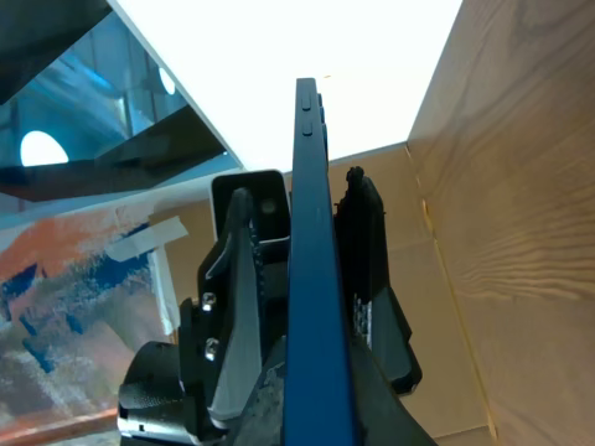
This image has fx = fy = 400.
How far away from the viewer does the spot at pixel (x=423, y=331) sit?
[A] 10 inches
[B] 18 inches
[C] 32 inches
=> C
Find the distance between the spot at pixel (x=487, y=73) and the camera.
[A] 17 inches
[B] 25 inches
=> A
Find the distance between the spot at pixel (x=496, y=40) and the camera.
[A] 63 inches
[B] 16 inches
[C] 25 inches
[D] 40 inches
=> B
